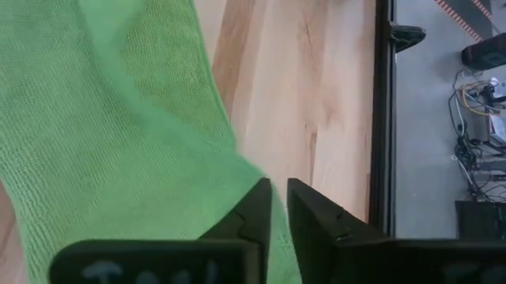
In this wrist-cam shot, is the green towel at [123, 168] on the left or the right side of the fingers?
Left, that's it.
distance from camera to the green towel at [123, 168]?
Looks like 7.2 in.
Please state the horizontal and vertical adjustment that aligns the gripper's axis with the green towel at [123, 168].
Move the gripper 4.1 in to the left and 1.0 in down.
